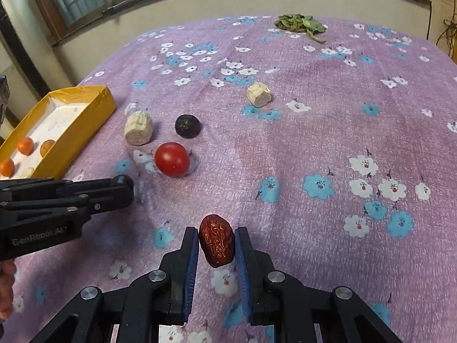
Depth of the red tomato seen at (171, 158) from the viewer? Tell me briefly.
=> About 0.184 m from the camera.
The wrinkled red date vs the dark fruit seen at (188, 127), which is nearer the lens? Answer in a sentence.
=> The wrinkled red date is nearer the lens.
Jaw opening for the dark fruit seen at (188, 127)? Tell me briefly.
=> The dark fruit seen at (188, 127): about 0.026 m.
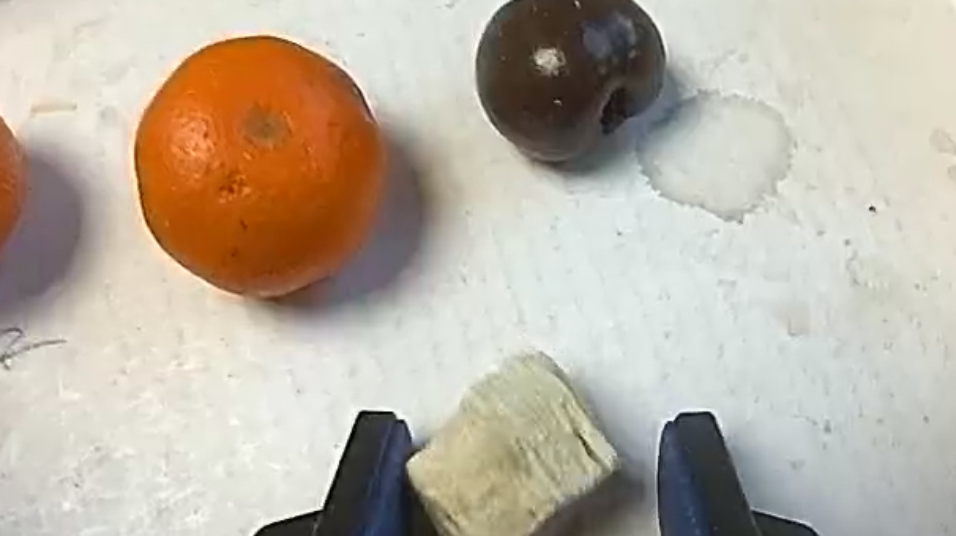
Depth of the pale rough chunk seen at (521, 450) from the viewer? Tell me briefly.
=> About 0.111 m from the camera.
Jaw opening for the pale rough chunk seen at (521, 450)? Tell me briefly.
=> The pale rough chunk seen at (521, 450): about 0.024 m.
